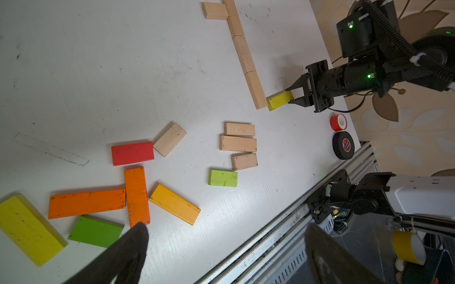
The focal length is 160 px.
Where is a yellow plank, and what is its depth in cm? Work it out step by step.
Pixel: (163, 197)
Endpoints: (154, 191), (196, 218)
Apparent span = sqrt((196 - 154)^2 + (218 - 191)^2) = 50 px
Real span: about 8.7 cm
Distance = focal length * real span / apparent span = 160 * 8.7 / 50 = 27.8 cm
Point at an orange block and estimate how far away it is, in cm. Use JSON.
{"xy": [135, 175], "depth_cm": 25.9}
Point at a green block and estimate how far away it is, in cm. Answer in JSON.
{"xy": [93, 231], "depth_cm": 22.9}
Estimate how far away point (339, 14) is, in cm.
56.8
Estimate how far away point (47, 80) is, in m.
0.24
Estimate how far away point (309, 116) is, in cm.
48.5
